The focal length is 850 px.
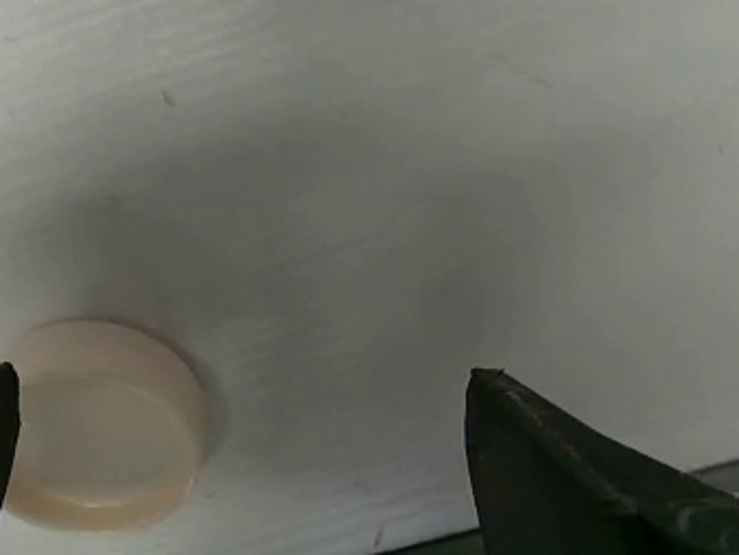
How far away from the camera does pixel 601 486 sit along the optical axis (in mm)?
95

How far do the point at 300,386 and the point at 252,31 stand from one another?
0.081 meters

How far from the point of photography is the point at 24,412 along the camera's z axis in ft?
0.563

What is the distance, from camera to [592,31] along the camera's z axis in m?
0.158

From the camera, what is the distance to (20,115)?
151 millimetres

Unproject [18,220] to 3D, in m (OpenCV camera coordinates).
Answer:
(-0.069, -0.011, 0.162)

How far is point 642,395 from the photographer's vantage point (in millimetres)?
206

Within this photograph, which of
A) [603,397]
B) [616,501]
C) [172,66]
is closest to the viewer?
[616,501]

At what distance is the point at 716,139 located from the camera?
0.567 feet

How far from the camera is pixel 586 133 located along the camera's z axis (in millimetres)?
168

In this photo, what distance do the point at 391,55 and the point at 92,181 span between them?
61 mm

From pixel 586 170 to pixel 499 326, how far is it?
0.039m

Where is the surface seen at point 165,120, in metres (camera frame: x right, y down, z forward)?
(-0.038, -0.029, 0.156)

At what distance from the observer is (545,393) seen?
0.202 meters

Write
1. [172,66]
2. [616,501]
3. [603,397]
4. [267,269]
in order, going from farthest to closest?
1. [603,397]
2. [267,269]
3. [172,66]
4. [616,501]

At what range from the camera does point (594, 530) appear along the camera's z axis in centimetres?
9.1

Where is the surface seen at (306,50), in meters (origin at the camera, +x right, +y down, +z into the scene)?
(-0.011, -0.040, 0.153)

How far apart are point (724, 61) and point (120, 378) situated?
13.1 cm

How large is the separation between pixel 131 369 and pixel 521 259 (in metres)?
0.084

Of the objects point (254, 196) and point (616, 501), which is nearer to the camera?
point (616, 501)

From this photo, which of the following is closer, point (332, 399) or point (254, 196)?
point (254, 196)

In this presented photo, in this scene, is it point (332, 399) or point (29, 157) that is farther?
point (332, 399)

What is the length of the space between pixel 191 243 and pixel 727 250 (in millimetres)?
111
